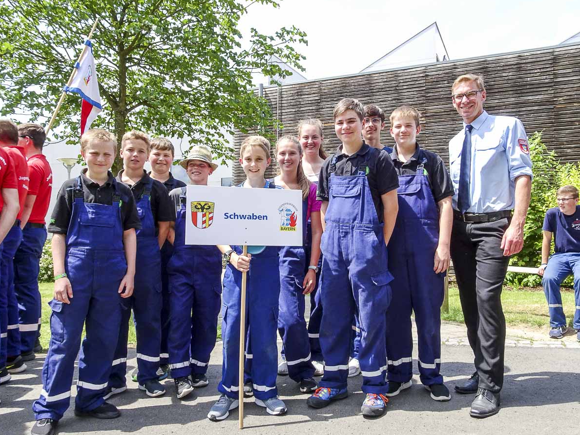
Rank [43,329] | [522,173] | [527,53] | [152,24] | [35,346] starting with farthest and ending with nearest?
1. [527,53]
2. [152,24]
3. [43,329]
4. [35,346]
5. [522,173]

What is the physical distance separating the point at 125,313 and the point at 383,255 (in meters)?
2.15

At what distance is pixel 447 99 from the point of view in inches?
516

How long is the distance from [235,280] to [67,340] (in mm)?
1219

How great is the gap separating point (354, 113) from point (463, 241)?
1.37 meters

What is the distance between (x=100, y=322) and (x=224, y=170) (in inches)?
827

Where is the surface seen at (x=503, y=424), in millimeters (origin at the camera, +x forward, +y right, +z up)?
(3040, 1453, -1410)

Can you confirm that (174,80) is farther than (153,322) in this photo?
Yes

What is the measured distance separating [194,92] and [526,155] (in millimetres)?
7705

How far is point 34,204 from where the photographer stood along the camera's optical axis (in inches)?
192

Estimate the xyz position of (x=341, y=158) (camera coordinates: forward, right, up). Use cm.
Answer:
(363, 42, 48)

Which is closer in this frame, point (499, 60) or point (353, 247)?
point (353, 247)

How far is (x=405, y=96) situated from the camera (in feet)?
45.0

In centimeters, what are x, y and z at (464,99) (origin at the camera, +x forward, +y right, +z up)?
(362, 142, 96)

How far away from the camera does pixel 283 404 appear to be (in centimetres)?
333

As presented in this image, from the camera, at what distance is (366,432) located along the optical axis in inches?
118

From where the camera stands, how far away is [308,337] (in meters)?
3.97

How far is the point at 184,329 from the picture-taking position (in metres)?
3.76

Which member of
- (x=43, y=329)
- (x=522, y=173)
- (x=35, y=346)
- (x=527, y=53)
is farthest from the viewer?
(x=527, y=53)

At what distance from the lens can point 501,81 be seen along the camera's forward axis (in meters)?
12.4

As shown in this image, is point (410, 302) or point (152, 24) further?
point (152, 24)

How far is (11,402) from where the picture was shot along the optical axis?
3613mm

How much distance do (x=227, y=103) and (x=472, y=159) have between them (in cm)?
703
